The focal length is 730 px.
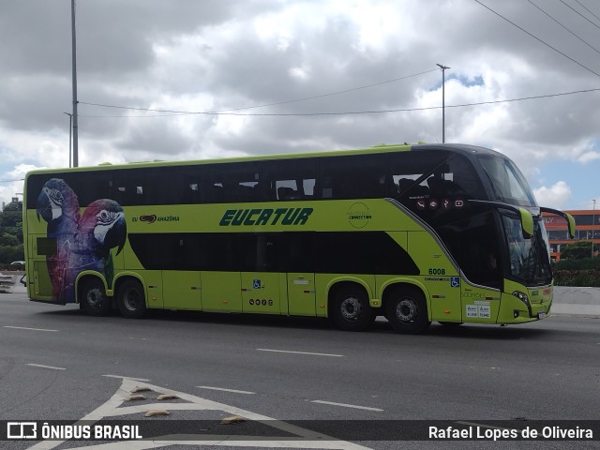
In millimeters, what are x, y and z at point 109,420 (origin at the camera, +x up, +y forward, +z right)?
(-2122, 7926, -2071)

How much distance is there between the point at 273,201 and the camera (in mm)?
17094

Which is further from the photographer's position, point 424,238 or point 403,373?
point 424,238

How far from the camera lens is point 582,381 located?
10094 millimetres

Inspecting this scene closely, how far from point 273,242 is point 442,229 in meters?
4.17

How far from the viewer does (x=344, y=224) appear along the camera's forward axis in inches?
637

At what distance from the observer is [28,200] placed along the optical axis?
21.2m

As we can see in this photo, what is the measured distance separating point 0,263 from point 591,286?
4506 cm

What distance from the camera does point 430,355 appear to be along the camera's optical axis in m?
12.7

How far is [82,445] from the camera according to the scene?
6984 mm

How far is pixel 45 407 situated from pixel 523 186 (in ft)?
36.2

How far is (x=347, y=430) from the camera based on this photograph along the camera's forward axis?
24.2 feet

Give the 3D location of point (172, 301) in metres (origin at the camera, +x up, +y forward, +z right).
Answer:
(-1.99, 19.05, -3.34)

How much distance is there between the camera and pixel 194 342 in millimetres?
14969

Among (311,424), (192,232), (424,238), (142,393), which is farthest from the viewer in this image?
(192,232)

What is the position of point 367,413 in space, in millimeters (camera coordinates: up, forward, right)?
(-2108, 8148, 748)

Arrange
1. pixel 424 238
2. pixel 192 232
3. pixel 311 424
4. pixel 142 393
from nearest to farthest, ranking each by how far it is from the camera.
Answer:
pixel 311 424 < pixel 142 393 < pixel 424 238 < pixel 192 232

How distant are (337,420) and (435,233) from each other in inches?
314

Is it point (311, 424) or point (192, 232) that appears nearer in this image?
point (311, 424)

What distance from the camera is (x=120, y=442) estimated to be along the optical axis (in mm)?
7004

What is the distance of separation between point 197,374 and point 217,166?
779 centimetres

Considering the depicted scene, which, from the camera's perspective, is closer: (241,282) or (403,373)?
(403,373)

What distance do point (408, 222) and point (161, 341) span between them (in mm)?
5732
